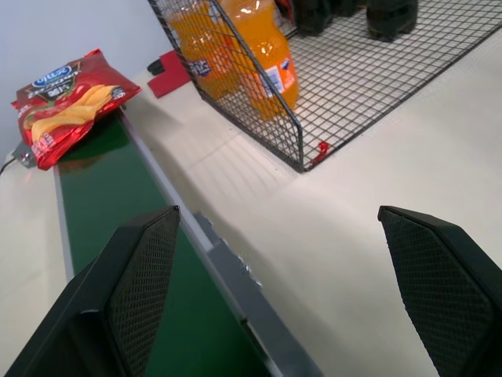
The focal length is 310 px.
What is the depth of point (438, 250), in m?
0.072
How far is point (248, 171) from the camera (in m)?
0.329
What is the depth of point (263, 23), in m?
0.297
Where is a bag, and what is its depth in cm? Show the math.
Location: (60, 106)
Edges: (23, 138), (108, 65)
Span in pixels = √((108 − 23)² + (138 − 65)²) = 112 px
Actual span ≈ 14.4 cm
Distance from the camera = focal length × actual span ÷ span in pixels = 310 × 14.4 ÷ 112 = 39.9 cm
